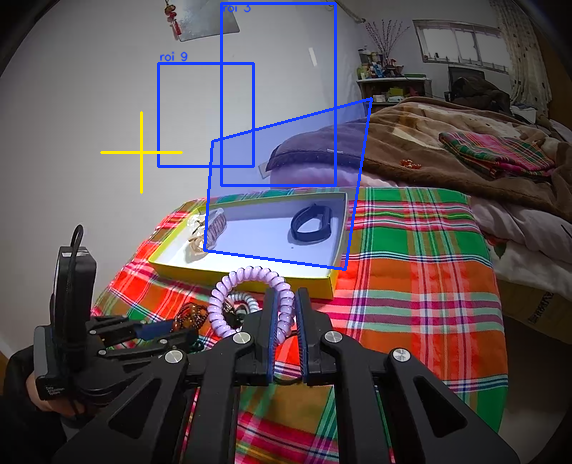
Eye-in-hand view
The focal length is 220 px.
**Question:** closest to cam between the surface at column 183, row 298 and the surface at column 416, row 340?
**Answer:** the surface at column 416, row 340

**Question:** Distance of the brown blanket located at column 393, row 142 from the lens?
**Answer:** 0.519 m

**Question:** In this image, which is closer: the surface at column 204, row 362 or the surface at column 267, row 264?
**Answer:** the surface at column 204, row 362

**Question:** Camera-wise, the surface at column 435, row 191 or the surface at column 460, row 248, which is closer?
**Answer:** the surface at column 460, row 248

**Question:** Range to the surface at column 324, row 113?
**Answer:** 1.555 m

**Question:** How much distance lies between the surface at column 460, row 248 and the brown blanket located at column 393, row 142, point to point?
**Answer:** 0.444 m

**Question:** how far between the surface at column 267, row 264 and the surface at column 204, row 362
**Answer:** 0.199 m

